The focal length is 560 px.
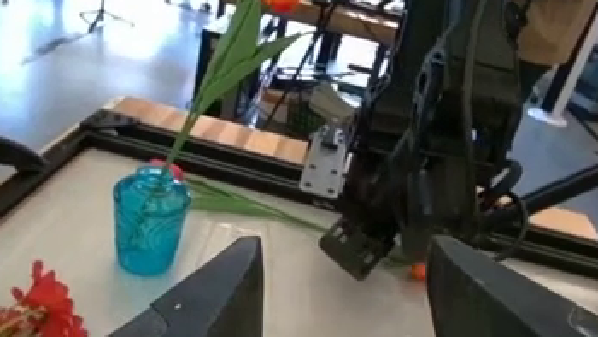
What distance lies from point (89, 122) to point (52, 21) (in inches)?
134.61

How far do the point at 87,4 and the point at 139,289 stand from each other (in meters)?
4.188

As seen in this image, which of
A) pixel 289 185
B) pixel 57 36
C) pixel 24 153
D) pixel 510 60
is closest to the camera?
pixel 510 60

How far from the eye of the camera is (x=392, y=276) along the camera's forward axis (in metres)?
0.612

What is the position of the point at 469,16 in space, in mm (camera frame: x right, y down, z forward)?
(136, -121, 442)

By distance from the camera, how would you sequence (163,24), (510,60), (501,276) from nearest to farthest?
(501,276), (510,60), (163,24)

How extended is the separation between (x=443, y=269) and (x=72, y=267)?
484mm

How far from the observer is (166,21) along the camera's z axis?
432.7 centimetres

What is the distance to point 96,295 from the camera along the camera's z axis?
48.9 centimetres

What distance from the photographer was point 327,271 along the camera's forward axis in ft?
1.951

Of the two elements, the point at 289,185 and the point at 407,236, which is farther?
the point at 289,185

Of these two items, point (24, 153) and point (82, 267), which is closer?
point (82, 267)

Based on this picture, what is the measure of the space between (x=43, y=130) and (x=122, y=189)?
7.051ft

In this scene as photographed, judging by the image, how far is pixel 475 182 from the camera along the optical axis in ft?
1.429

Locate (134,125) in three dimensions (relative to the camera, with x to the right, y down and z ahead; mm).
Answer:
(-226, -58, 756)

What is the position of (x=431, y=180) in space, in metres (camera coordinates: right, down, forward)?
(0.105, 0.010, 0.440)

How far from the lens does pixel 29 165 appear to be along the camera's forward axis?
0.600 metres

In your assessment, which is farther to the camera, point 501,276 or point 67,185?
point 67,185

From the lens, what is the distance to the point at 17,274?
19.30 inches

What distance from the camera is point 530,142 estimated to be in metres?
3.748

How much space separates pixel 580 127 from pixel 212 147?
427.9 centimetres

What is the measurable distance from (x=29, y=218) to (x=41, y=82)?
256.0cm

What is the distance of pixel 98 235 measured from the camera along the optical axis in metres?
0.564
